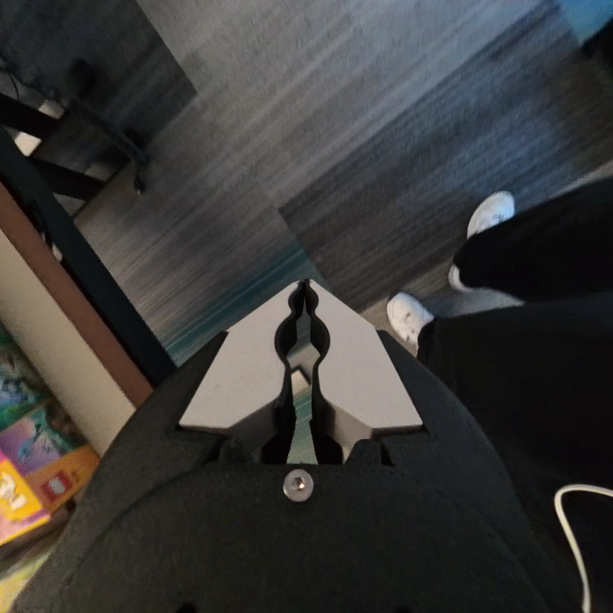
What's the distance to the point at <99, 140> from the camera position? About 0.938 m
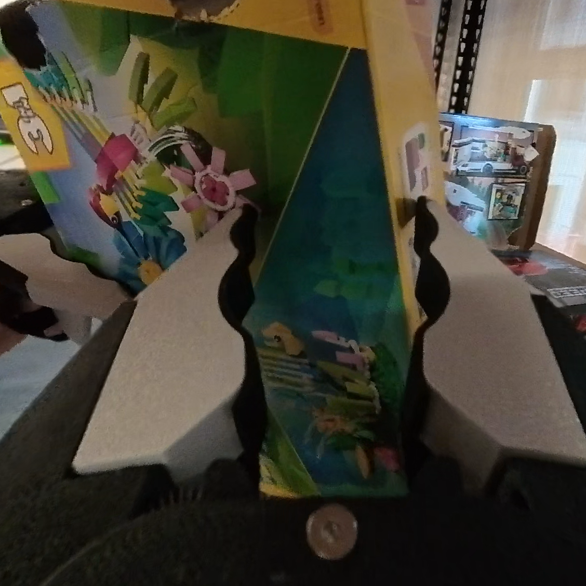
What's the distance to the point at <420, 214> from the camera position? About 0.118 m
